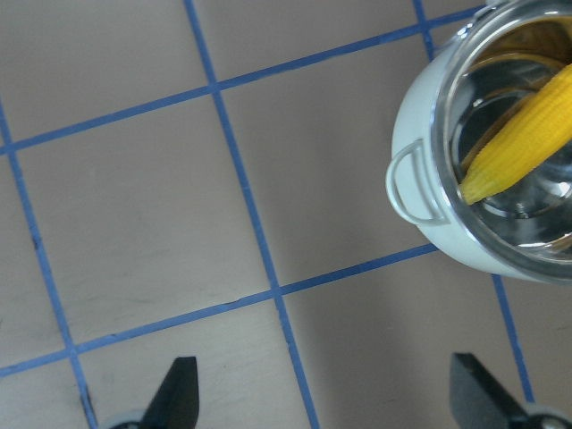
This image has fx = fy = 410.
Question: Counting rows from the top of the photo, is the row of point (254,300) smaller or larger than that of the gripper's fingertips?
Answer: The row number is smaller for point (254,300).

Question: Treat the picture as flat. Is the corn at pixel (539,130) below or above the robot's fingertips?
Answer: The corn at pixel (539,130) appears above the robot's fingertips in the picture.

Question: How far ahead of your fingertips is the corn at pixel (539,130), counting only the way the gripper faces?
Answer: 22.0 cm along the approach axis.

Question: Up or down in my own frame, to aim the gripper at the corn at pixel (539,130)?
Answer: It's up.

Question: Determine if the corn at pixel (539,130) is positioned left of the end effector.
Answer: No.

